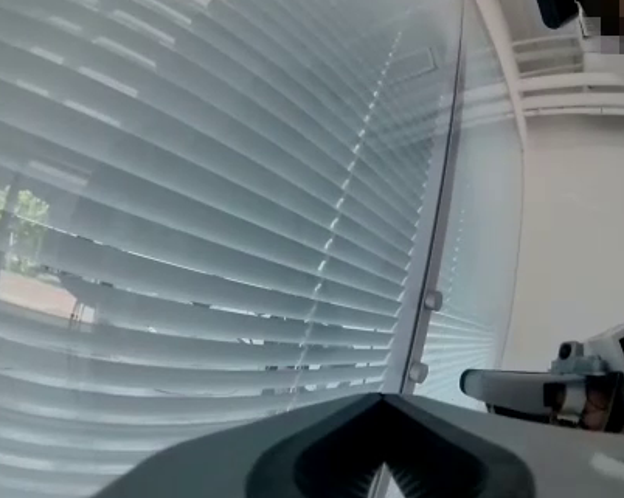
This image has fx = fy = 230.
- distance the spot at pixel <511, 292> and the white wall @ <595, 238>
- 69.5 cm
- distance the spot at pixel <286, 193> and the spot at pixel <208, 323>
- 12.2 cm
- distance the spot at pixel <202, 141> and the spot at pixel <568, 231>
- 166.2 cm
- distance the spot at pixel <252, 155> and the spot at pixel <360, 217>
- 13.2 cm
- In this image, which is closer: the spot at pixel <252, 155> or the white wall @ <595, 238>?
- the spot at pixel <252, 155>
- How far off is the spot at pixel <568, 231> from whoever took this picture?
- 83.7 cm
